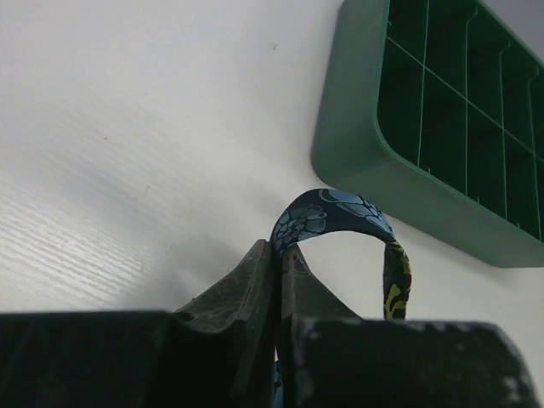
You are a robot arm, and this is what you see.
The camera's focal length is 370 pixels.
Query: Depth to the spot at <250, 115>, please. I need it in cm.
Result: 28.7
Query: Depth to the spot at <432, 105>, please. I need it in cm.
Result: 34.7
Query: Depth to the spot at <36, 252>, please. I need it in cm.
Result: 19.7
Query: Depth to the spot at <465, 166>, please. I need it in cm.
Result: 30.2
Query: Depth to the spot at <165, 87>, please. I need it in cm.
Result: 25.7
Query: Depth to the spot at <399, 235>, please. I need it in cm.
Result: 33.7
